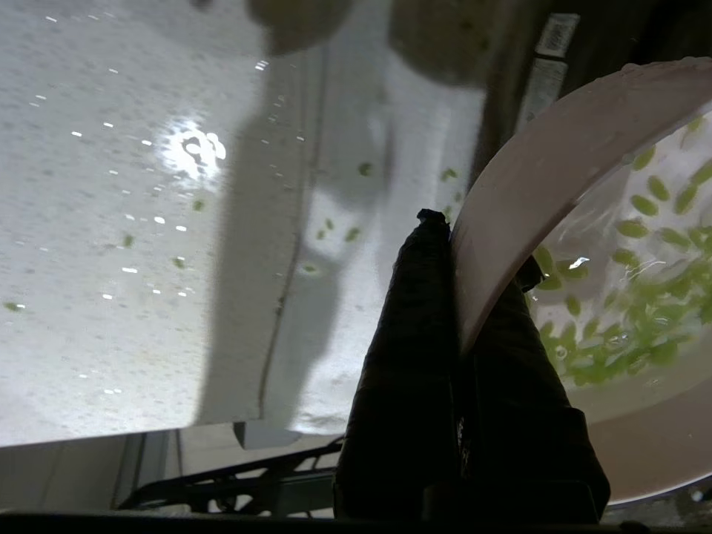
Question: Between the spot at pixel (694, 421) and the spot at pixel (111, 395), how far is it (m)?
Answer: That's roughly 0.390 m.

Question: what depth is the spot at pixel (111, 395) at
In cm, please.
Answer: Estimated at 38.9 cm.

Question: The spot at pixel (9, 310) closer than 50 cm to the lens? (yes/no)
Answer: Yes.

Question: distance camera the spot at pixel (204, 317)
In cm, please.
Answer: I'd estimate 38.6 cm.

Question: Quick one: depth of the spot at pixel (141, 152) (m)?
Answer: The depth is 0.330 m.

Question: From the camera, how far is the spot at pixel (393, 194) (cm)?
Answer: The spot at pixel (393, 194) sits about 36.4 cm away.

